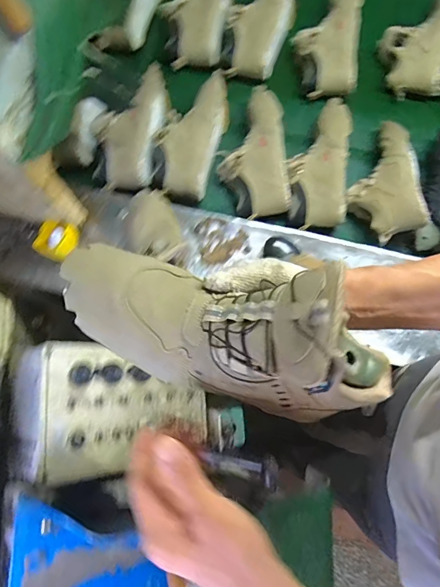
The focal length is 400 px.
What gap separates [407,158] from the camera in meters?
0.827

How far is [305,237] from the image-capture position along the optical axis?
0.814 meters

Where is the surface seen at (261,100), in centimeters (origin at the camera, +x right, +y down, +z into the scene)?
(8.9, -41.6, 85.3)

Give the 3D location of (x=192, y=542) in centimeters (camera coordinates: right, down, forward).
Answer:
(-2.0, 17.6, 28.1)

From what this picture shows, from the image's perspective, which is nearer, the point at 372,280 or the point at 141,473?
the point at 141,473

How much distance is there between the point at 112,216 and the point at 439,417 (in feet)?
2.262

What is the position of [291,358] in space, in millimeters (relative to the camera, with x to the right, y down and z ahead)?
(51, 47, 285)

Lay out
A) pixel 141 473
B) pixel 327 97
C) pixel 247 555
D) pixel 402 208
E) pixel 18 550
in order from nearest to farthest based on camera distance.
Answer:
pixel 247 555, pixel 141 473, pixel 18 550, pixel 402 208, pixel 327 97

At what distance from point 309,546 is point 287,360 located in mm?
303

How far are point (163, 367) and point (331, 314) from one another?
0.522 ft

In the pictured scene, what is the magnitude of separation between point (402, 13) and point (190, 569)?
126.4 centimetres

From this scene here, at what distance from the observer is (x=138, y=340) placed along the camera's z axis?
339mm

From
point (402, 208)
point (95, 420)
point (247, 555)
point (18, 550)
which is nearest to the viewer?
point (247, 555)

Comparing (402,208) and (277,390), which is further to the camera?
(402,208)

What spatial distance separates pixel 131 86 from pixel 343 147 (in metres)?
0.440

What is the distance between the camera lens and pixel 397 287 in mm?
388

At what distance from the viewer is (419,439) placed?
478 millimetres

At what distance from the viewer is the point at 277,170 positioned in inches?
32.30

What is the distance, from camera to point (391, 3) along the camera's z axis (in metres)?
1.001

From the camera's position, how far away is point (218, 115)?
0.860m

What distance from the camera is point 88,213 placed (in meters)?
0.825

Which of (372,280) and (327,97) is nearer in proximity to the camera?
(372,280)

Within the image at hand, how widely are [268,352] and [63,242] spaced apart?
60.2cm
